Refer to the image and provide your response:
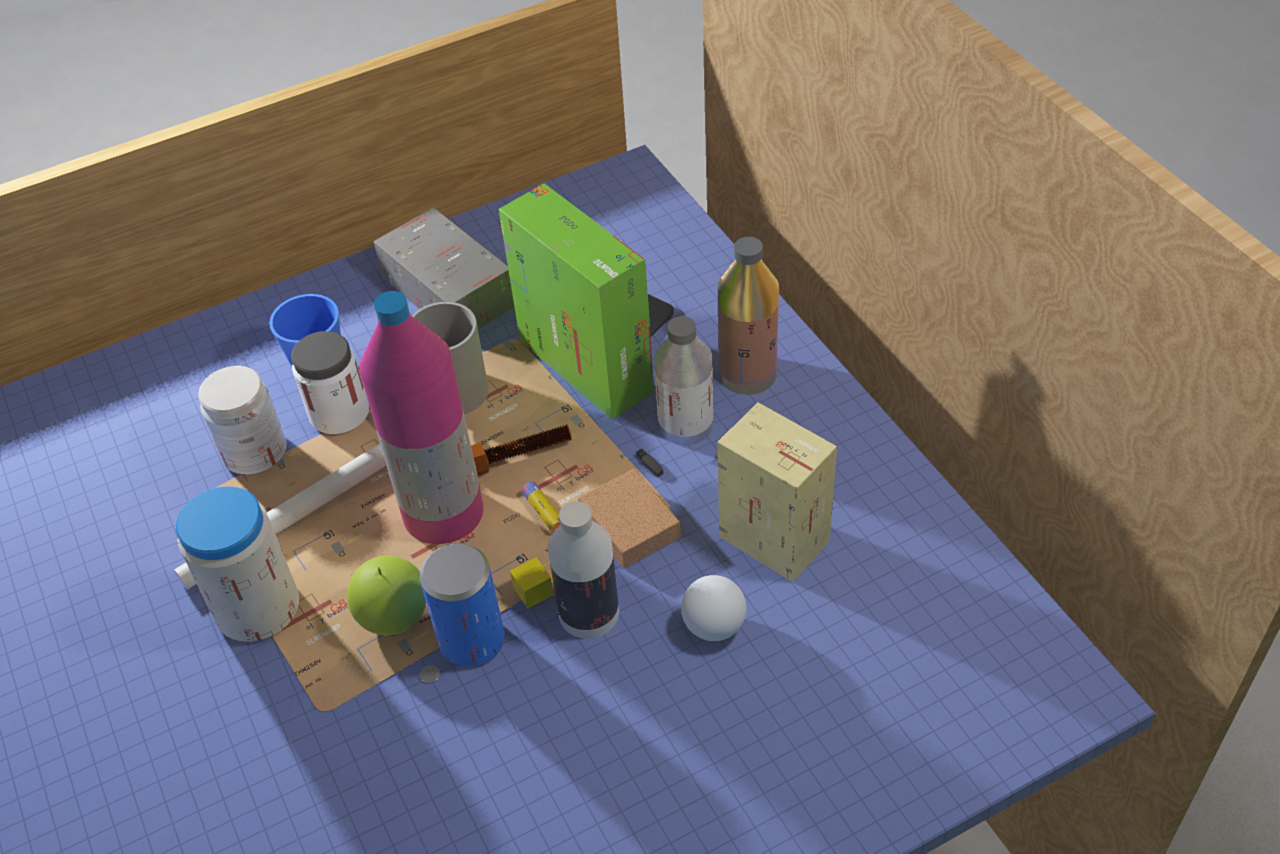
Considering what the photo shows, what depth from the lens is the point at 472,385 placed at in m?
1.616

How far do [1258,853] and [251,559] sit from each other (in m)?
1.481

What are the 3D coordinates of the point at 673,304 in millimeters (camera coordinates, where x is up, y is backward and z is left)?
(149, -1742, -41)

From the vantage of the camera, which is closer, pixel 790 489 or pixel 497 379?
pixel 790 489

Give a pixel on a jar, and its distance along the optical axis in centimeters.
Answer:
[242, 420], 153.0 centimeters

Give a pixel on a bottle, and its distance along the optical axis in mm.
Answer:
(421,424), 1378 mm

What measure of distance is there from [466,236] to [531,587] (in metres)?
0.513

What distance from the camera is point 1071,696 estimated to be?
1361 mm

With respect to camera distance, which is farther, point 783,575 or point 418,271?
point 418,271

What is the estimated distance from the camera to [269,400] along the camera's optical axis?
1.556 meters

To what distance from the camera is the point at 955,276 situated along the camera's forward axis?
1557 mm

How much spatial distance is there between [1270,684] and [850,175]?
1.120 meters

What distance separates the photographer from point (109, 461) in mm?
1622

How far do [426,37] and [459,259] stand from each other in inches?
75.67

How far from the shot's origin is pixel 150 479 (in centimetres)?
160.1

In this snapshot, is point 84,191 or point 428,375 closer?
point 428,375

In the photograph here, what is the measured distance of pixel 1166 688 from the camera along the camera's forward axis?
150.1cm

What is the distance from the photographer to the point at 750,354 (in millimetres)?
1589

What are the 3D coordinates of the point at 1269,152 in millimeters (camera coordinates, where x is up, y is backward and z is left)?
(578, -3024, -1325)
